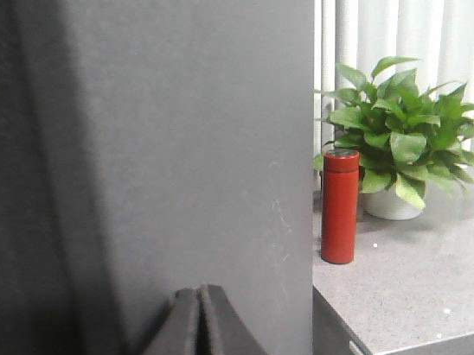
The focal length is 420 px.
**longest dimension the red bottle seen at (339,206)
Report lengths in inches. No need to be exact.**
Around 9 inches long.

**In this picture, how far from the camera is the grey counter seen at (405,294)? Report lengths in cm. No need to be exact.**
74 centimeters from the camera.

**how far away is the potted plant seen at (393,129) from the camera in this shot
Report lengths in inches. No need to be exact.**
About 35 inches from the camera.

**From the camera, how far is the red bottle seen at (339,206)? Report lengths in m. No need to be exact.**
I'd estimate 0.80 meters.

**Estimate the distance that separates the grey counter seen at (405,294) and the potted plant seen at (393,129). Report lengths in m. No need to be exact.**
About 0.34 meters, straight-line.

